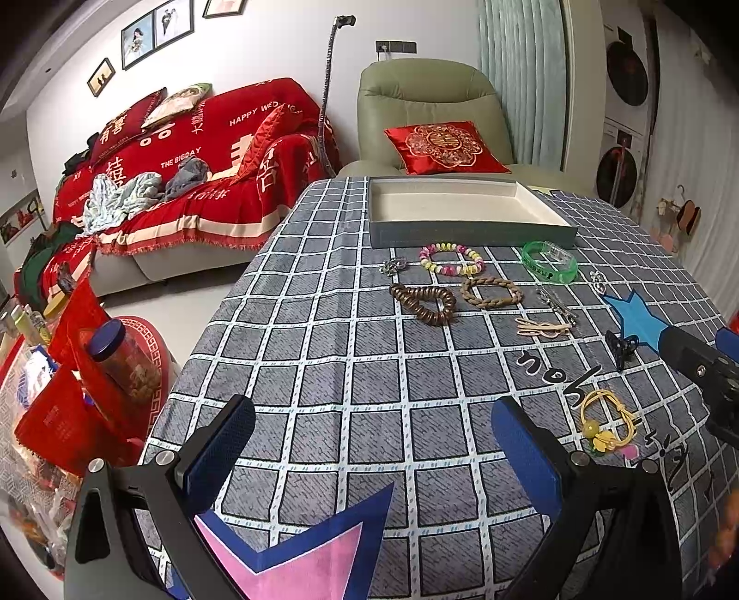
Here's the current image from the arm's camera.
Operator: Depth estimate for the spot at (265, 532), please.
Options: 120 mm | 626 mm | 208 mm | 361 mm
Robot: 120 mm
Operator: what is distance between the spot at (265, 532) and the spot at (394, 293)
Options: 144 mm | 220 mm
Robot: 220 mm
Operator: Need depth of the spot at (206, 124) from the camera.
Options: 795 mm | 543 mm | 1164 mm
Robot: 1164 mm
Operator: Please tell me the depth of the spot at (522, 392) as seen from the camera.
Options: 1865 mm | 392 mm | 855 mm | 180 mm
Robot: 180 mm
